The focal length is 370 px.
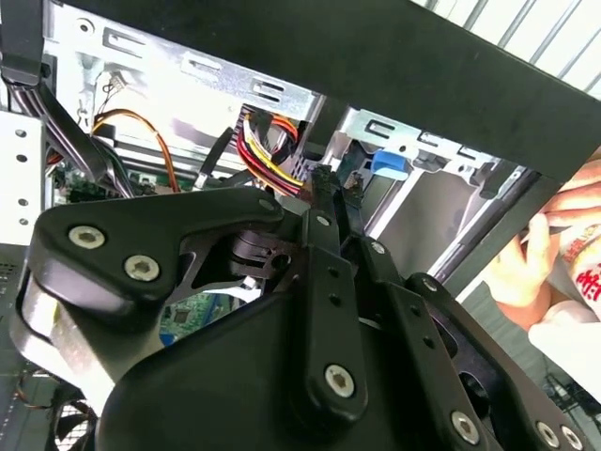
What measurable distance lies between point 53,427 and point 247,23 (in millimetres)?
398

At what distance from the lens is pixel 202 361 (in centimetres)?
6.5

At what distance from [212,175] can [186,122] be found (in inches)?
2.03

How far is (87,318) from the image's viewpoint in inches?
2.68

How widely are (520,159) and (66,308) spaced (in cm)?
17.3

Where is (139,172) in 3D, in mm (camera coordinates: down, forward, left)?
(-43, 310, 133)

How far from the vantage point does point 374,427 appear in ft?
0.221

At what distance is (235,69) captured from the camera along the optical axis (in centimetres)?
11.8

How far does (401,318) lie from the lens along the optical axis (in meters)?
0.089

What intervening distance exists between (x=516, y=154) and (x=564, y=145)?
23 mm

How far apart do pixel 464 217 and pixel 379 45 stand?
0.131 m

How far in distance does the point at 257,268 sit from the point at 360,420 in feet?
0.186

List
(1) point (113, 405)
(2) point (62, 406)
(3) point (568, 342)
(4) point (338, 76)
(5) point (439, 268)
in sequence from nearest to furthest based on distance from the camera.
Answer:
(1) point (113, 405)
(4) point (338, 76)
(5) point (439, 268)
(2) point (62, 406)
(3) point (568, 342)

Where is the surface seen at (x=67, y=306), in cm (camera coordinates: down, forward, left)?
(1.5, 6.8, 4.3)

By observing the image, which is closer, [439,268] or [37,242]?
[37,242]

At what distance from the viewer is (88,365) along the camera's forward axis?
0.065m

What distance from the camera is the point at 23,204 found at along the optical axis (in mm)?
143

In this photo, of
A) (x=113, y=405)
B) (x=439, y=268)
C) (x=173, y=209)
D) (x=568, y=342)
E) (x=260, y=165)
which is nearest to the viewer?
(x=113, y=405)

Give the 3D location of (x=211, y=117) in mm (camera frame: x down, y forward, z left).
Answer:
(-85, 300, 70)

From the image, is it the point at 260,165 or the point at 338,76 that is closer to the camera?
the point at 338,76

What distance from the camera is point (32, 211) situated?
0.146 meters

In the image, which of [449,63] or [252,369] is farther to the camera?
[449,63]

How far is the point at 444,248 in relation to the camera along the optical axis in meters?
0.205
